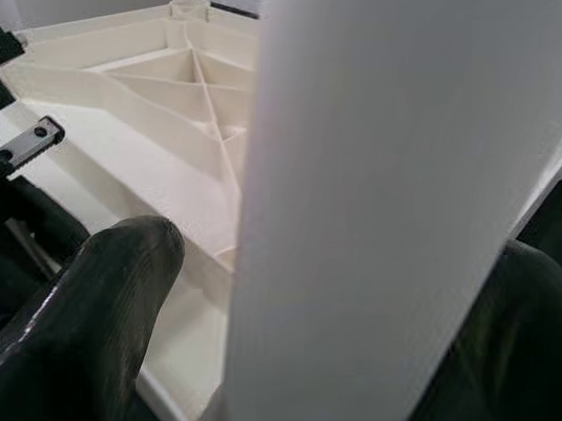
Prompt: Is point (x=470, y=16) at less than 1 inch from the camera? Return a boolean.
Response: false

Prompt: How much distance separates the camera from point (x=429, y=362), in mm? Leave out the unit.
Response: 69

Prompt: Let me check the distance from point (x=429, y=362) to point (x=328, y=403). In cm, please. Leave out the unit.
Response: 1.7

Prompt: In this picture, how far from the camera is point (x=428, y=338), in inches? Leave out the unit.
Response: 2.6

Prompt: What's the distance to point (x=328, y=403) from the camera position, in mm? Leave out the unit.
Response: 66

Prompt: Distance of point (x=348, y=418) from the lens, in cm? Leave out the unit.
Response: 6.7

